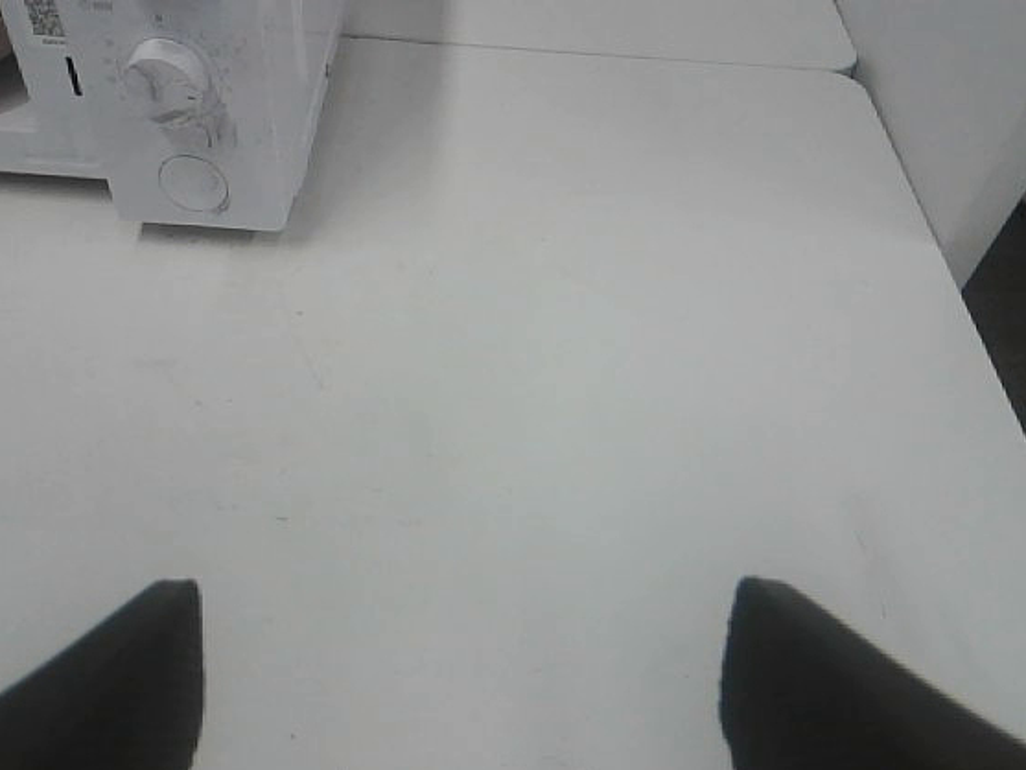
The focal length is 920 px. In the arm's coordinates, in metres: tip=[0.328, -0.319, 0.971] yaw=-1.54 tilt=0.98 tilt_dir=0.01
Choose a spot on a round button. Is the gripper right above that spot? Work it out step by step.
Round button: at (192, 179)
Where the gripper would land: below the image
Gap right in the image ≈ -0.130 m
Gap up in the image ≈ 0.339 m
Image right, in the arm's axes = (cos(yaw), sin(yaw)) = (cos(-1.54), sin(-1.54)) = (0.031, -1.000)
Image up, in the arm's axes = (-sin(yaw), cos(yaw)) = (1.000, 0.031)
Move = gap right * image right + gap up * image up = -0.130 * (0.031, -1.000) + 0.339 * (1.000, 0.031) = (0.335, 0.141) m
Target = tip + move = (0.328, -0.319) + (0.335, 0.141) = (0.663, -0.178) m
Length of the move = sqrt(0.335^2 + 0.141^2) = 0.363 m
Lined up (within 0.02 m)? 0.363 >= 0.02, so no
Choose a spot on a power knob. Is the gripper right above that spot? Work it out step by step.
Power knob: at (166, 78)
Where the gripper would land: below the image
Gap right in the image ≈ -0.127 m
Gap up in the image ≈ 0.327 m
Image right, in the arm's axes = (cos(yaw), sin(yaw)) = (cos(-1.54), sin(-1.54)) = (0.031, -1.000)
Image up, in the arm's axes = (-sin(yaw), cos(yaw)) = (1.000, 0.031)
Move = gap right * image right + gap up * image up = -0.127 * (0.031, -1.000) + 0.327 * (1.000, 0.031) = (0.323, 0.137) m
Target = tip + move = (0.328, -0.319) + (0.323, 0.137) = (0.651, -0.182) m
Length of the move = sqrt(0.323^2 + 0.137^2) = 0.351 m
Lined up (within 0.02 m)? 0.351 >= 0.02, so no
